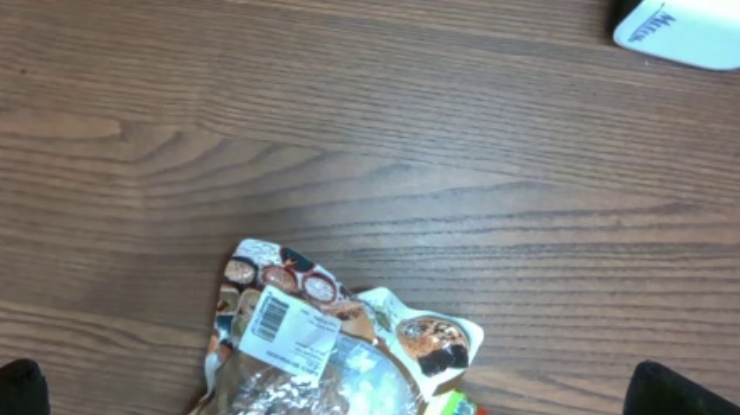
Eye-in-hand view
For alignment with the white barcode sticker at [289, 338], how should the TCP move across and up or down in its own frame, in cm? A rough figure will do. 2 cm left and 13 cm down
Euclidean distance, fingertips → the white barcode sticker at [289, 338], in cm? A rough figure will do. 22 cm
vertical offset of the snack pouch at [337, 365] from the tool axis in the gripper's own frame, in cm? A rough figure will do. 14 cm down
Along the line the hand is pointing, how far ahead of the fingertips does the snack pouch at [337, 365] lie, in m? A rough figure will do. 0.16 m
